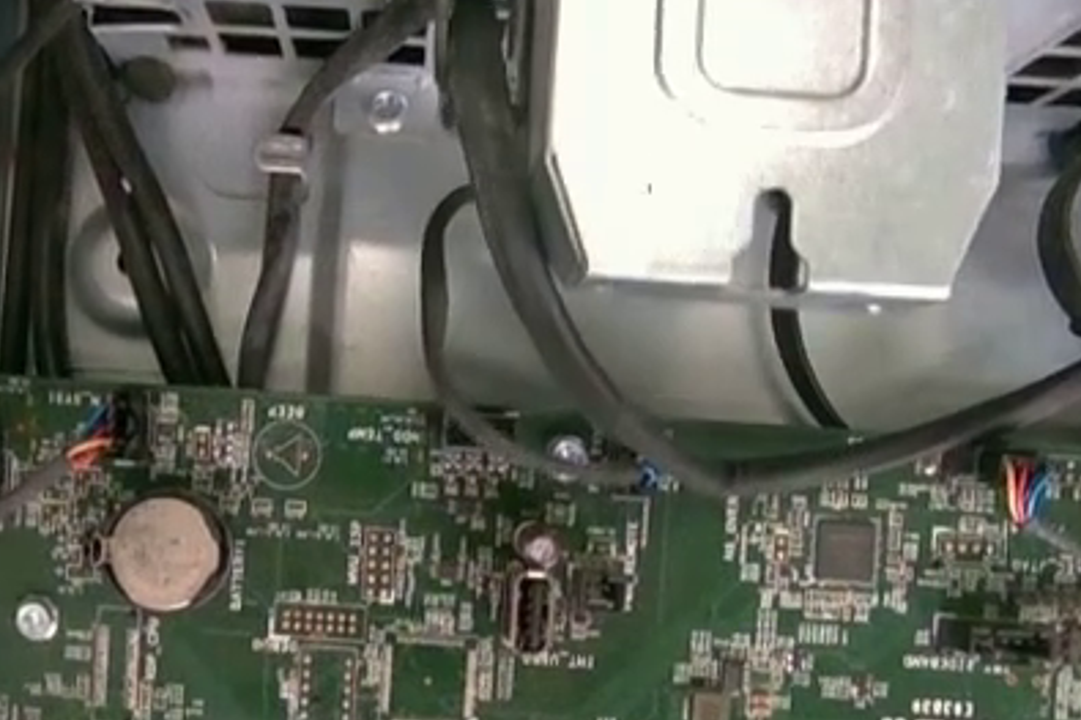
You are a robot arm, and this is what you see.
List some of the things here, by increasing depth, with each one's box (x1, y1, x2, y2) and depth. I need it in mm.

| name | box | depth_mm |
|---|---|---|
| metal screw | [547, 435, 591, 468] | 195 |
| black square chip | [813, 517, 878, 586] | 196 |
| metal screw | [14, 597, 60, 643] | 197 |
| black cable | [66, 36, 230, 386] | 201 |
| black cable | [419, 186, 640, 490] | 201 |
| black cable | [57, 36, 203, 383] | 207 |
| metal screw | [367, 90, 411, 134] | 207 |

